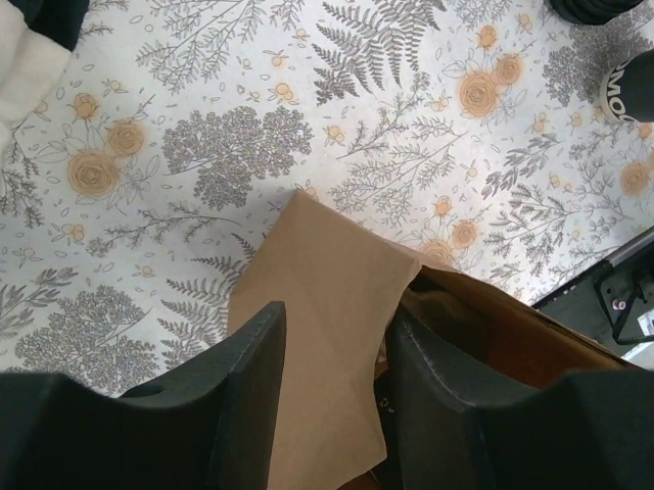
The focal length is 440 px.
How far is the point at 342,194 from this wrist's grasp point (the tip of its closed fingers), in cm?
28.3

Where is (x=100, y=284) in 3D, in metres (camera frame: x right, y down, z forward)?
(-0.199, 0.035, 0.392)

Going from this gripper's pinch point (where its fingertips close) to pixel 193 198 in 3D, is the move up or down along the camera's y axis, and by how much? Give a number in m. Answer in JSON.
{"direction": "up", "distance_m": 0.062}

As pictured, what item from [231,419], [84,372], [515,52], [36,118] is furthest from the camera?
[515,52]

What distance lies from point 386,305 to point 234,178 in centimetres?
28.7

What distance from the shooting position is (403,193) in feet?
1.43

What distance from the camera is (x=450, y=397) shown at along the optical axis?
6.6 cm

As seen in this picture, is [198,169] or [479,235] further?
[479,235]

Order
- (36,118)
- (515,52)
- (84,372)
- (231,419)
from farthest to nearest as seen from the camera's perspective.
(515,52)
(84,372)
(36,118)
(231,419)

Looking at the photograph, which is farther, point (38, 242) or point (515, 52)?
point (515, 52)

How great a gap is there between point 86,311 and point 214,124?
0.20 m

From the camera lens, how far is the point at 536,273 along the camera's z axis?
47.9 cm

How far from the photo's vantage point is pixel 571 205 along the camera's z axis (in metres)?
0.48

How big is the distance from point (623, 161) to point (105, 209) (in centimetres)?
53.9

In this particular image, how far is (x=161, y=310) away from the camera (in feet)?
1.33

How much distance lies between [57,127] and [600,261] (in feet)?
1.86

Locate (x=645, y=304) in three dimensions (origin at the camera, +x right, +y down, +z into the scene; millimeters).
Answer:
(381, 71, 505)

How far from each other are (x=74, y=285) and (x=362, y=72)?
12.64 inches

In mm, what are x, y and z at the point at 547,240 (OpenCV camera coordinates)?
(244, -5, 476)

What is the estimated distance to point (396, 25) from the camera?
41.1cm

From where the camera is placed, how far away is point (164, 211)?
394 mm

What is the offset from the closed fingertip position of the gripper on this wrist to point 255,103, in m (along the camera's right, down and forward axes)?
(-0.067, -0.147, 0.248)

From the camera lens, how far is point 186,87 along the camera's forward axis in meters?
0.38

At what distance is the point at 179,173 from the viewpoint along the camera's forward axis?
39.2 cm

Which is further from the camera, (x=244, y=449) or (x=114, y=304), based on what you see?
(x=114, y=304)

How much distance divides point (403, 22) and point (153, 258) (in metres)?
0.32

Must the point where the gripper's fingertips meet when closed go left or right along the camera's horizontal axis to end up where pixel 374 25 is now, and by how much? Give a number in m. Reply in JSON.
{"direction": "right", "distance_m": 0.041}
